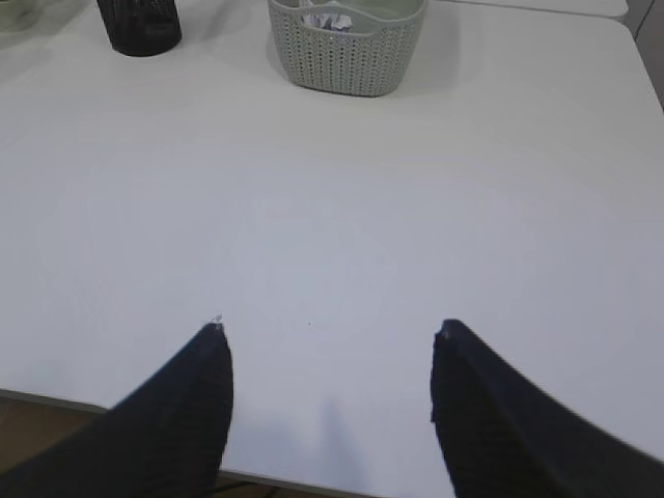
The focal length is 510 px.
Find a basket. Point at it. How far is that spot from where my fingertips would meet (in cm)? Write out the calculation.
Where the fingertips would meet: at (329, 336), depth ≈ 12.1 cm
Basket: at (363, 61), depth ≈ 49.1 cm
Forward = object depth - fingertip depth = 49.1 - 12.1 = 37.0 cm
Right of the fingertips ≈ 2.9 cm
Down from the fingertips ≈ -18.7 cm
Total distance = √(forward² + right² + down²) = √(37.0² + 2.9² + (-18.7)²) = 41.6 cm
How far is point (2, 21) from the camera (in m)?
0.582
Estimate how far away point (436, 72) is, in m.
0.565
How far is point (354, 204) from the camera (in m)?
0.441
